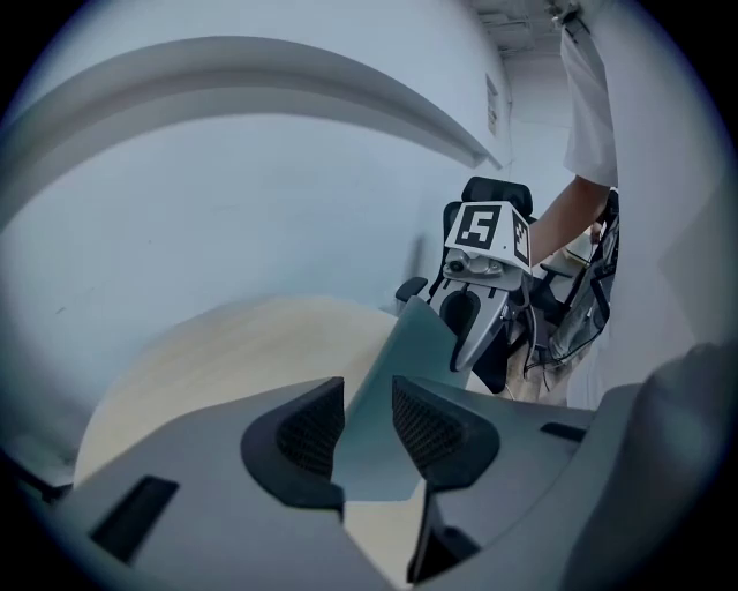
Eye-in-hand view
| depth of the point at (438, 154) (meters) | 1.034 |
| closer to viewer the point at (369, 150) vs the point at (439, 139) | point at (369, 150) |
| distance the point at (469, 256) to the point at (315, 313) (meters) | 0.434 |
